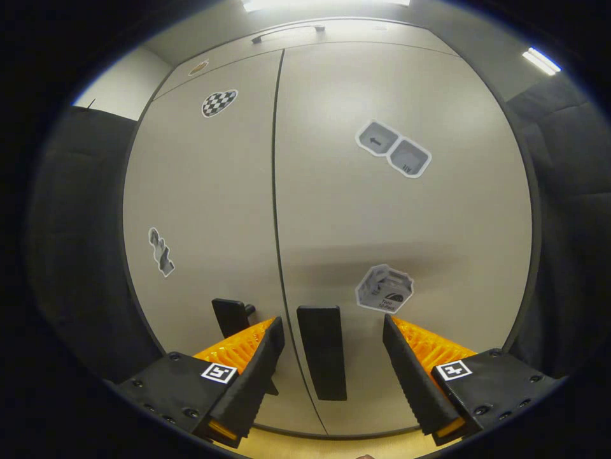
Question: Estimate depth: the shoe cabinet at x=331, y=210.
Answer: 0.149 m

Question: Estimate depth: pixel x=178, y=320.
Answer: 0.193 m

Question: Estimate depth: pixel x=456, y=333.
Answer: 0.127 m

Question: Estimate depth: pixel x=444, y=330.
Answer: 0.130 m

